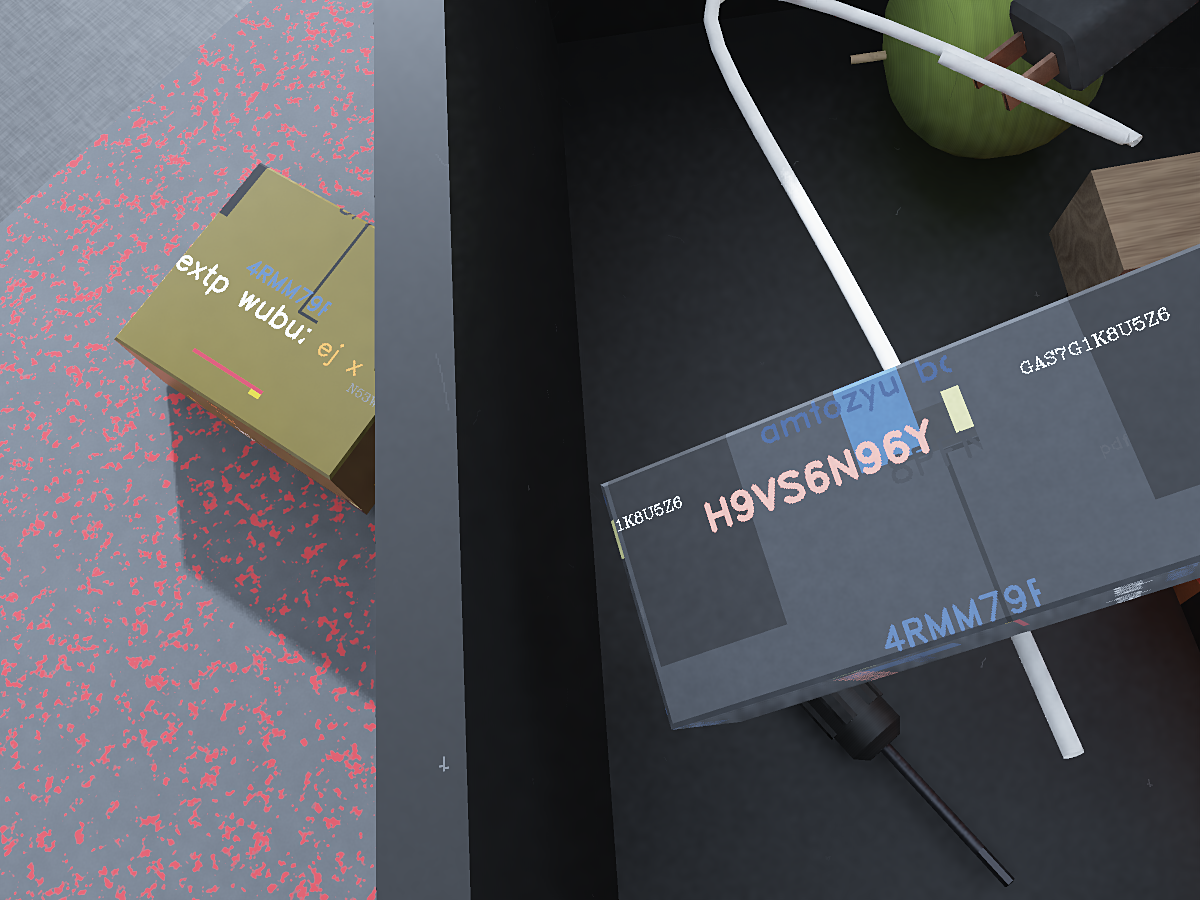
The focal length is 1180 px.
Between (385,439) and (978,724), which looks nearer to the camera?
(385,439)

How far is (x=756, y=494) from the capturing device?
0.612 feet

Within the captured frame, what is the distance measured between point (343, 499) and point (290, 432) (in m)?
0.034

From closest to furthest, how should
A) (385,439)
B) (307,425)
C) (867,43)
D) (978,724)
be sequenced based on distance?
1. (385,439)
2. (978,724)
3. (307,425)
4. (867,43)

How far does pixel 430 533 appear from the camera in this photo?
0.169 meters

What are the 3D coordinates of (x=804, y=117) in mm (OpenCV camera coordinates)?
(66, -107, 381)

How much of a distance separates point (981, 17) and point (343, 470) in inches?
8.29

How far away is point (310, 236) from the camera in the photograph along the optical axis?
1.158 feet

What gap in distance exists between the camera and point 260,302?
34.7 centimetres

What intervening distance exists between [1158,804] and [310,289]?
10.55 inches

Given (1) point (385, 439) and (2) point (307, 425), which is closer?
(1) point (385, 439)

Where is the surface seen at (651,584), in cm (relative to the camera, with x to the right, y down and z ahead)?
(0.8, 2.2, 19.1)

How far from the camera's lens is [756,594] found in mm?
184

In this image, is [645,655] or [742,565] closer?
[742,565]

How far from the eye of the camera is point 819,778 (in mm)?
310

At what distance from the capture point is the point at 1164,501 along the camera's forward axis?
16.3cm

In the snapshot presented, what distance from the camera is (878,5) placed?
1.289ft

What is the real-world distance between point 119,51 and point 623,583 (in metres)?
1.294

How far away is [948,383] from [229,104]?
32.2cm

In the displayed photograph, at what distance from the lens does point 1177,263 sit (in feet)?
0.549

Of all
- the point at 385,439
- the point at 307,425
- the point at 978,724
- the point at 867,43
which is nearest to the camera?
the point at 385,439

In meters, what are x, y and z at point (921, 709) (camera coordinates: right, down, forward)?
(0.085, 0.069, 0.313)

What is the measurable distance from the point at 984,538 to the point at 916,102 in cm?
20.1
